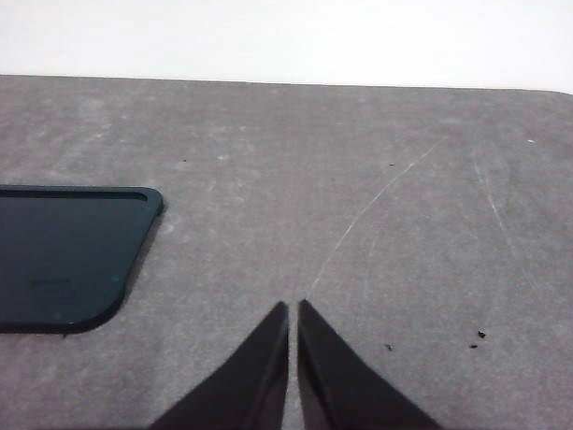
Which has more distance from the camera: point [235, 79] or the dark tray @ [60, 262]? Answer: Point [235, 79]
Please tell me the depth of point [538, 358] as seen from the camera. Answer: 25.0 centimetres
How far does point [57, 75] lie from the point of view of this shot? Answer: 67.4 centimetres
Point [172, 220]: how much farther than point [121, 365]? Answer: 12.0 centimetres
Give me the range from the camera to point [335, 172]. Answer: 43.9 centimetres
